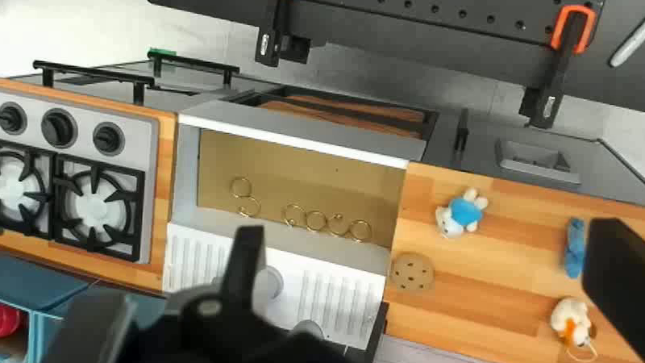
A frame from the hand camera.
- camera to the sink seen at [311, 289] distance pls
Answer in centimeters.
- Its depth is about 84.1 centimeters.
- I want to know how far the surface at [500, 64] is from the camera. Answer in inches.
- Close to 21.1 inches.
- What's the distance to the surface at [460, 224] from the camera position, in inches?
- It's about 27.7 inches away.
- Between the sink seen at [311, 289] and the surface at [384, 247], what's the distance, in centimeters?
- Close to 13.0 centimeters.
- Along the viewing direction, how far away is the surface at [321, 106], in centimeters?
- It's 113.3 centimeters away.
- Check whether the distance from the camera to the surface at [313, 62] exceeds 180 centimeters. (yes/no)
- no
